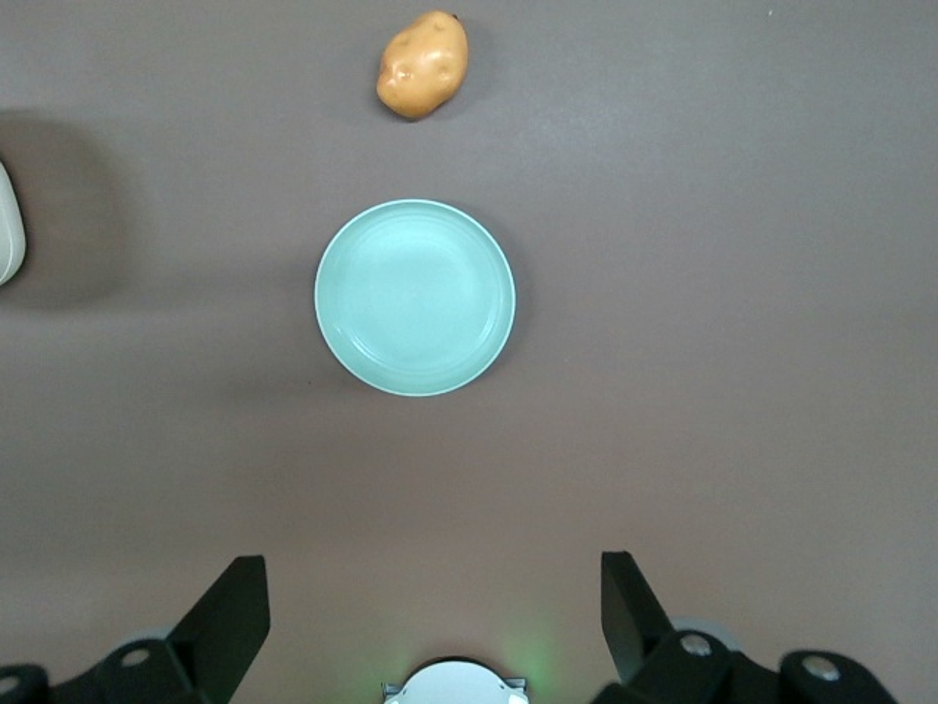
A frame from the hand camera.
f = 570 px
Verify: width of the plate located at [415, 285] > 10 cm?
Yes.

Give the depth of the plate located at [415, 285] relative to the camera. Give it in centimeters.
Approximately 56.9 cm.

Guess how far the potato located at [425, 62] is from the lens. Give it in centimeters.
Approximately 47.3 cm.

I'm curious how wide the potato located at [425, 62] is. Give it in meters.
Approximately 0.091 m.

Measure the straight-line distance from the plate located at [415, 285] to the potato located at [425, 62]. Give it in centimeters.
Approximately 20.2 cm.

